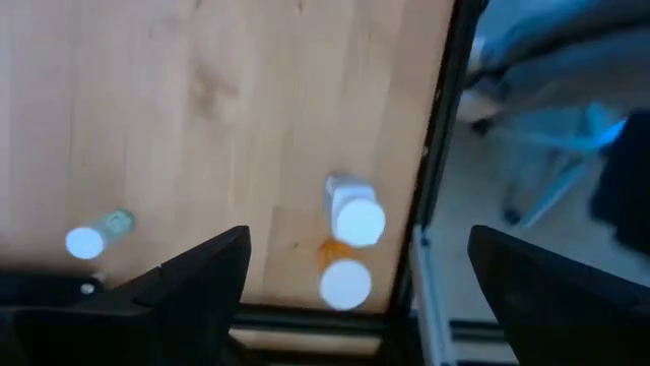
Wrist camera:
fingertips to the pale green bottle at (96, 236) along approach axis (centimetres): 12.9
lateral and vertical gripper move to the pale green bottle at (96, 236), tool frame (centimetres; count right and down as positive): [-19.1, 6.8]
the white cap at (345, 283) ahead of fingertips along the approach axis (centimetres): 14.3
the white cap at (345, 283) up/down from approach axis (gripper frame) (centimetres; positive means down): 12.1
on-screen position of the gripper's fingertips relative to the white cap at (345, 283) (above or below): above
